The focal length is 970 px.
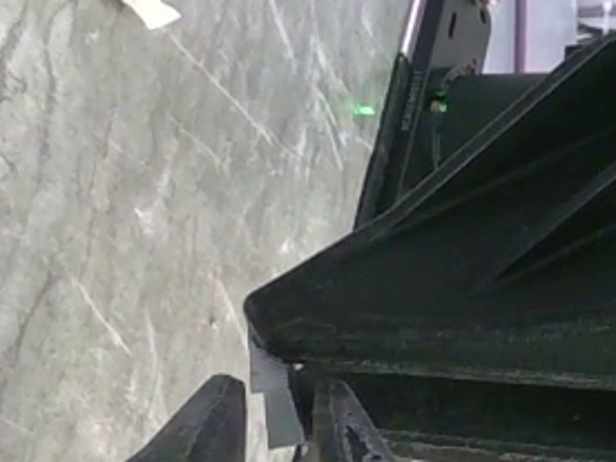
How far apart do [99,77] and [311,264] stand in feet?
0.467

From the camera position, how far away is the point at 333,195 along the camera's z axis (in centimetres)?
40.8

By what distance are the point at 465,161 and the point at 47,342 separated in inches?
5.77

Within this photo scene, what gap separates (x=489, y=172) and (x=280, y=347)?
4.5 cm

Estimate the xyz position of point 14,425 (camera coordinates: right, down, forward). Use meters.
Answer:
(-0.076, 0.051, 0.249)

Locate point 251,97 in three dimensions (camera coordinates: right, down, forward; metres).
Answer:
(-0.020, -0.047, 0.347)

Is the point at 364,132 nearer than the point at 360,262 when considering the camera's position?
No

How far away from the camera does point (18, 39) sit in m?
0.247

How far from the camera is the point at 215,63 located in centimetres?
32.7

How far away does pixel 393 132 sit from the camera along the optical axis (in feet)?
1.493

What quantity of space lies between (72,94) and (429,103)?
0.238 meters

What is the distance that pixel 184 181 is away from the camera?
31.3 cm

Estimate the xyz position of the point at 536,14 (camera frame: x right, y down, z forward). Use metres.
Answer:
(0.156, -0.147, 0.663)

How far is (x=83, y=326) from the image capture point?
0.273 meters

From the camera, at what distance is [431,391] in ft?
0.490

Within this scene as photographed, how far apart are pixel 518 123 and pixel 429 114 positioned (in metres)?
0.312

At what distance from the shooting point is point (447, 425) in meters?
0.147

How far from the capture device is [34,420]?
256mm

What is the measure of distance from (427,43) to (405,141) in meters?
0.056

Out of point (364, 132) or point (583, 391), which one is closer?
point (583, 391)
